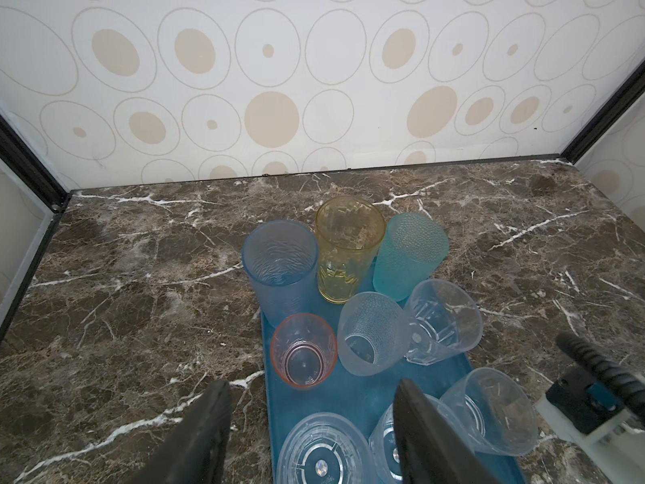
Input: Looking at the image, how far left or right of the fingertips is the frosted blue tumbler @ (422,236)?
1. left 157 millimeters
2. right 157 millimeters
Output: 2
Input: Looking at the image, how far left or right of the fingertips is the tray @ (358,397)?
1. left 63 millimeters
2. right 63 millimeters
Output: 2
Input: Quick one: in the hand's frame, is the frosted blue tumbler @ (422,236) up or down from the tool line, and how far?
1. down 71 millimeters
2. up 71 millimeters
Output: 1
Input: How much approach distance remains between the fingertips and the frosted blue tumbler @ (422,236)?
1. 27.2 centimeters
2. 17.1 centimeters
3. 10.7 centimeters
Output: 1
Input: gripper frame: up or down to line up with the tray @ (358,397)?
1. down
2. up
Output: 1
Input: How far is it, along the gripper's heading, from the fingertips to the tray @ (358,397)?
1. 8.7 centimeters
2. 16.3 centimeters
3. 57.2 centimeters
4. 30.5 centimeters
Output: 2
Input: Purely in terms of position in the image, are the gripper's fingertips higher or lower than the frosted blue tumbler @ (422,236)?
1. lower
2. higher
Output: 1
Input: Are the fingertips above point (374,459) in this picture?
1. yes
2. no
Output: 1
